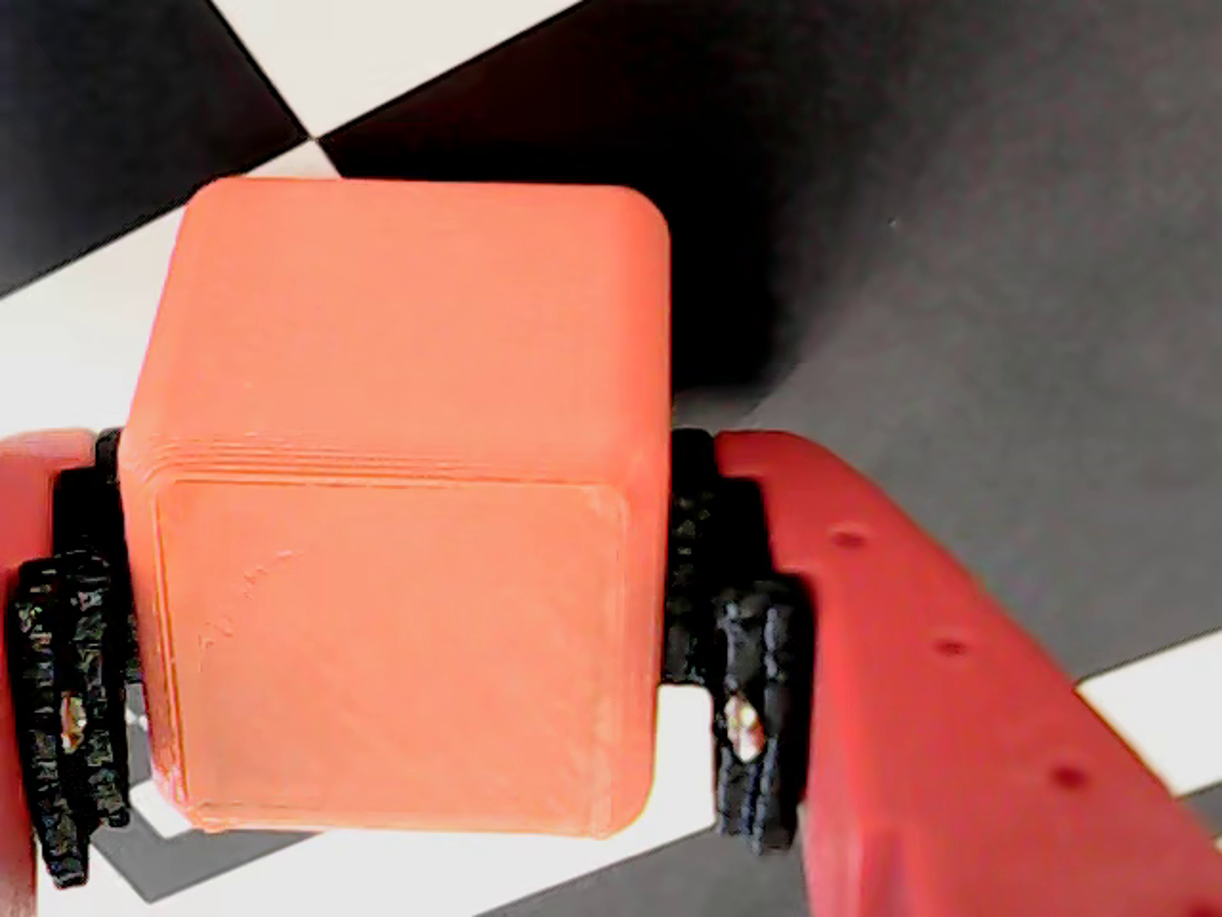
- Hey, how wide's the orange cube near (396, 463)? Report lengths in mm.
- I'd estimate 46 millimeters.
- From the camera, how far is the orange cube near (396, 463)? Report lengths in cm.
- It's about 10.3 centimeters away.
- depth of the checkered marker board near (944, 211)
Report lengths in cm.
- The checkered marker board near (944, 211) sits about 14.4 centimeters away.
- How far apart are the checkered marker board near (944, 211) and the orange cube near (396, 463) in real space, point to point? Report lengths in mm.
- I get 74 millimeters.
